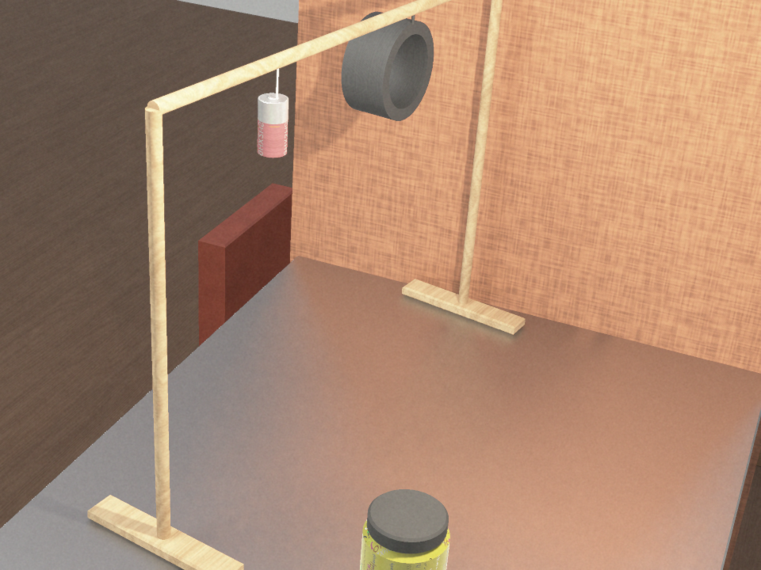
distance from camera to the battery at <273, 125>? 104.4 cm
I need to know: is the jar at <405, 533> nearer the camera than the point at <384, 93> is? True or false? True
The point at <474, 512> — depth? 118.3 cm
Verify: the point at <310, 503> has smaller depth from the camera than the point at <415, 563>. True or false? False
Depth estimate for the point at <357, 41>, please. 119.5 cm
